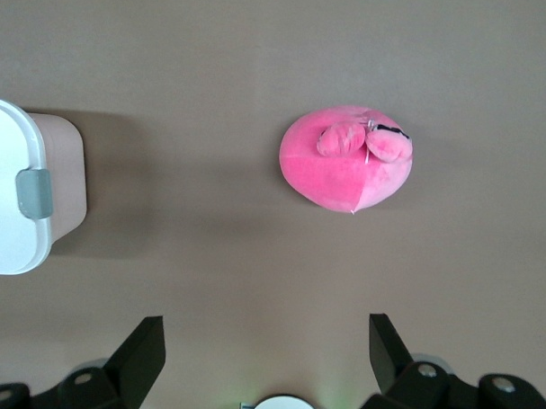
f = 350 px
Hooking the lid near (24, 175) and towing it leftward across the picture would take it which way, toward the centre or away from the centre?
away from the centre
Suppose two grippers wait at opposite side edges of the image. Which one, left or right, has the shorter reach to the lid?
left
